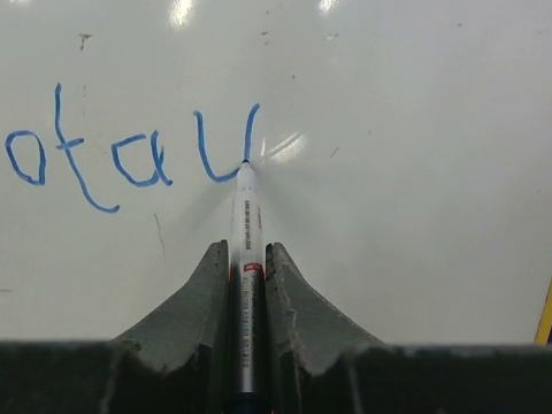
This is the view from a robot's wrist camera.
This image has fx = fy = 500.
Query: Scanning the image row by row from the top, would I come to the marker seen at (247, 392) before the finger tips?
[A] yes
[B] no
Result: [B]
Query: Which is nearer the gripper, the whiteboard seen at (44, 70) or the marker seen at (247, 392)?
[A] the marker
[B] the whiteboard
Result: [A]
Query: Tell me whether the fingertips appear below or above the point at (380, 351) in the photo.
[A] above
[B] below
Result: [A]
